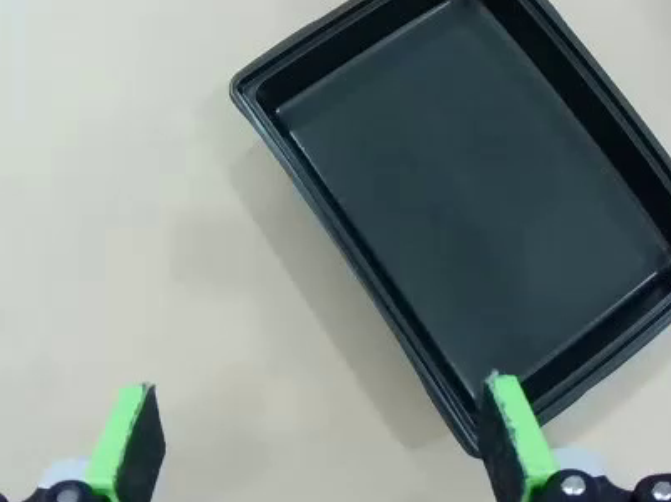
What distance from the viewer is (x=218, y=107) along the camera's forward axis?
27.9 cm

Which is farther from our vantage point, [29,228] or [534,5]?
[29,228]

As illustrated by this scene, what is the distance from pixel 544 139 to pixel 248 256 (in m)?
0.14

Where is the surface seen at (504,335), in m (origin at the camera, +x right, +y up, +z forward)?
(0.073, -0.037, 0.253)

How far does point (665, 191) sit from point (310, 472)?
19.7 cm

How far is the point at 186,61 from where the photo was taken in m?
0.28

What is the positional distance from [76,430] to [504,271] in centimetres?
21.6

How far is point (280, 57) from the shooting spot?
24.8 cm

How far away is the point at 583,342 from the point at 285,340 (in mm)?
131

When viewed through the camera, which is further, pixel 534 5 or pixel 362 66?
pixel 362 66

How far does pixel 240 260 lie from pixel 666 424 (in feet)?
0.69

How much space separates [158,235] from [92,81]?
92mm

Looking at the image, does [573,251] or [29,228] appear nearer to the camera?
[573,251]

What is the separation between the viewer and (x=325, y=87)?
0.27 metres

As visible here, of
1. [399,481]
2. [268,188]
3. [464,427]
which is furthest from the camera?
[268,188]

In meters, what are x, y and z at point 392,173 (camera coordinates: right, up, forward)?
(0.025, 0.034, 0.266)

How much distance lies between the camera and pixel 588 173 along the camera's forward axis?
0.26 metres

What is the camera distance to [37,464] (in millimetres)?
269

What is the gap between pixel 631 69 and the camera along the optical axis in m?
0.26

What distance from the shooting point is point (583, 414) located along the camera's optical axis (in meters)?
0.25

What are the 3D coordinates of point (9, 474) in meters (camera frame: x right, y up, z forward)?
(-0.170, -0.121, 0.270)

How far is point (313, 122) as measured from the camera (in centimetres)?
27.2

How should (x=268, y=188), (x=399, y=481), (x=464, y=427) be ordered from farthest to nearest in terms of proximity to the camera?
(x=268, y=188)
(x=399, y=481)
(x=464, y=427)
